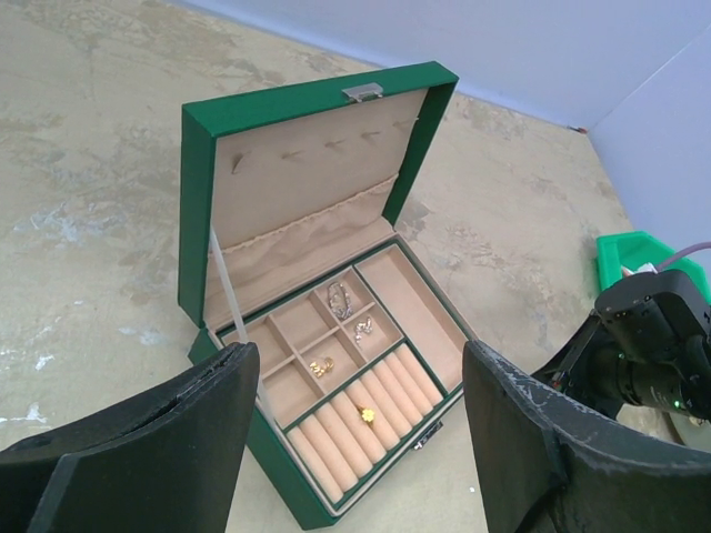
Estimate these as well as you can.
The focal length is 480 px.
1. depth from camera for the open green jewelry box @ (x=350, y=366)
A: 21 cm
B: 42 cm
B
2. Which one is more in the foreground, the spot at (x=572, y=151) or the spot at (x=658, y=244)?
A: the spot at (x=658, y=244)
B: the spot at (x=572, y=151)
A
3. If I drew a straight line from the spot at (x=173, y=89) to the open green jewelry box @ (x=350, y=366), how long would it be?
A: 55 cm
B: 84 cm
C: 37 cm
C
